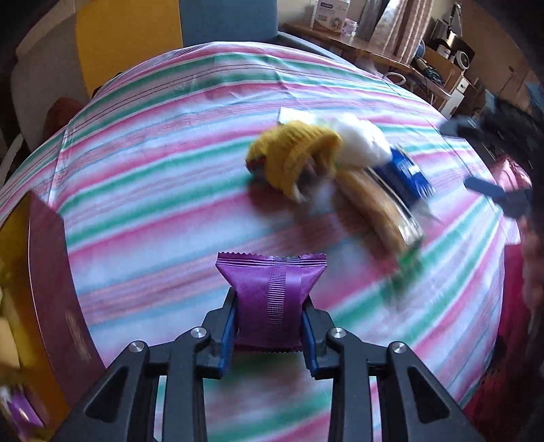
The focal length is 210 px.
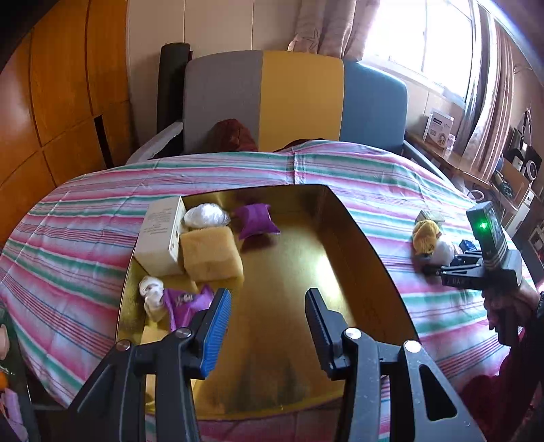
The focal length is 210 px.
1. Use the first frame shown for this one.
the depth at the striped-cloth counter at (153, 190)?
160 mm.
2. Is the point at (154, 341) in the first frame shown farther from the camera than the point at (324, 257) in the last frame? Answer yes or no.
No.
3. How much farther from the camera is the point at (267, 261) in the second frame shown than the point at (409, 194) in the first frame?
102 mm.
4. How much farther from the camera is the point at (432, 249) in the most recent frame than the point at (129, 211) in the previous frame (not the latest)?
114 mm.
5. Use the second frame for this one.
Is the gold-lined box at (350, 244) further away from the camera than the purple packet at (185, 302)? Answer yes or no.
Yes.
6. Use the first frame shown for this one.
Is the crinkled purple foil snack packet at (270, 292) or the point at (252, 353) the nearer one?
The crinkled purple foil snack packet at (270, 292).
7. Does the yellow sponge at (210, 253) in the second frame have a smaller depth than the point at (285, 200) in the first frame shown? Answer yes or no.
No.
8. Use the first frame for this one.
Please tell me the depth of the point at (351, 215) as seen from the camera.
171 mm.
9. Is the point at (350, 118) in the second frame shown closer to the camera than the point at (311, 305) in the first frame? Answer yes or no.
No.
